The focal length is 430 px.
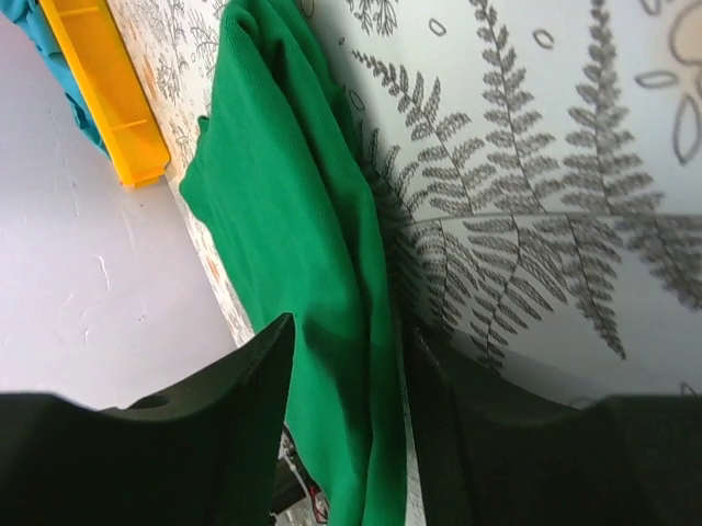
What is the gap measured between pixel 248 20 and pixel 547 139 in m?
0.087

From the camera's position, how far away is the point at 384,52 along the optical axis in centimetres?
10.5

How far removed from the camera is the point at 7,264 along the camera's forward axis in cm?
64.0

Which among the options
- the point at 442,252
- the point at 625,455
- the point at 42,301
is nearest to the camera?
the point at 625,455

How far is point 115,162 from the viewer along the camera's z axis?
48.2 cm

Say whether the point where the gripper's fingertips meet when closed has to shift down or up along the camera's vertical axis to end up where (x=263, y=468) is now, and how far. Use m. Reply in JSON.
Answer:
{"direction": "down", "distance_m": 0.027}

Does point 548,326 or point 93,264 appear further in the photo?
point 93,264

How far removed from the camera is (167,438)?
0.049 meters

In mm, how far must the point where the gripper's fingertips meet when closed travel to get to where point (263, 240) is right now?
55

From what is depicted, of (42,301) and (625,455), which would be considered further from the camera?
(42,301)

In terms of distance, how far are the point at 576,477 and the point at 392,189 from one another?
9.7 centimetres

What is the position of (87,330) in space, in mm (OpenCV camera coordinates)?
(-431, 102, 697)

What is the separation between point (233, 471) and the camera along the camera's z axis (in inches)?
2.95

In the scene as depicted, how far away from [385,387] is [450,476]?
0.062 m

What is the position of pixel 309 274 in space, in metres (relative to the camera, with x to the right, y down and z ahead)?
(-0.013, 0.002, 0.138)

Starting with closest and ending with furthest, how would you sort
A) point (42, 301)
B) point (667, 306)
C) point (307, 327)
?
1. point (667, 306)
2. point (307, 327)
3. point (42, 301)

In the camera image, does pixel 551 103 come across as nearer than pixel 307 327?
Yes

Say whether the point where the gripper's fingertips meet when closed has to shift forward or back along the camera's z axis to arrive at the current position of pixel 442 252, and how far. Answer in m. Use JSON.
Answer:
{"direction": "back", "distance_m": 0.031}

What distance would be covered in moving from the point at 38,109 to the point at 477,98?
2.519ft

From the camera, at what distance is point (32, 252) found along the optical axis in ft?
2.142

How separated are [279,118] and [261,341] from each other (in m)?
0.061

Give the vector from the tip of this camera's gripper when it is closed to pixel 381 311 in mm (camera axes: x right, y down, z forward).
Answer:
(10, -6, -19)

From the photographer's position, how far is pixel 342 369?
14.1 cm

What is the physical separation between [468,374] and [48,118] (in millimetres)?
775

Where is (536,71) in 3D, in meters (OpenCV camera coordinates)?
(0.032, -0.034, 0.073)

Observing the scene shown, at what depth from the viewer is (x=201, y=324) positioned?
78.0 cm

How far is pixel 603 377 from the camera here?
0.087 metres
